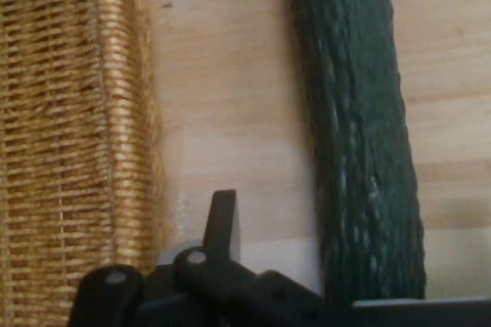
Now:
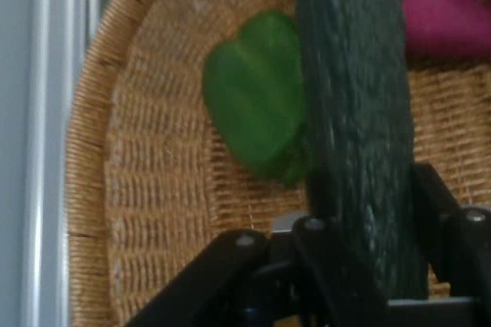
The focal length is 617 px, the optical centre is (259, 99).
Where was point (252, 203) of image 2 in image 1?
out of view
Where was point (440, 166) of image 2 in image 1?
[29, 68]
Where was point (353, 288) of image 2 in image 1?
on the gripper
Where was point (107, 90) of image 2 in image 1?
out of view
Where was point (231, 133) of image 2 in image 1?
out of view
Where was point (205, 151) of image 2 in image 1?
out of view
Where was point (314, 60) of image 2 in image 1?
out of view
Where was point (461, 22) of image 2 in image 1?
out of view
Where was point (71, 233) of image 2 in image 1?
out of view
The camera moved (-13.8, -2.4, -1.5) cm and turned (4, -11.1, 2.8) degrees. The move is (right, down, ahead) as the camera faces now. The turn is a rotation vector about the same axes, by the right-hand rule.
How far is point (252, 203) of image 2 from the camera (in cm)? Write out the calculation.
Same point in image 1: out of view, so can't triangulate
Depth: about 35.2 cm
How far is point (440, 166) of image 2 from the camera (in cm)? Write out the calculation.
Same point in image 1: (29, 68)
Lens distortion: small
Corrected for the turn = (29, 68) rotated by (-4, 11.1, -2.8) degrees = (157, 120)
Parallax in x = 157 - 440 = -283 px
Pixels from centre = 157 - 259 = -102 px
Depth = (focal length * move right - pixels from centre * move ahead) / parallax = (617 * (-13.8) - (-102) * (-1.5)) / (-283) = (-8514.6 - 153) / (-283) = -8667.6 / (-283) = 30.6 cm
